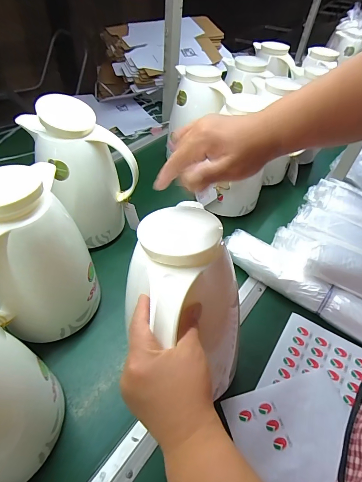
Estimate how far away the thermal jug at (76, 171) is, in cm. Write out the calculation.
Endpoints: (37, 98), (122, 231)
Actual span ≈ 30.5 cm
Apparent span = sqrt((122 - 37)^2 + (231 - 98)^2) = 158 px
Focal length ≈ 290 px
Depth = focal length * actual span / apparent span = 290 * 30.5 / 158 = 56.0 cm
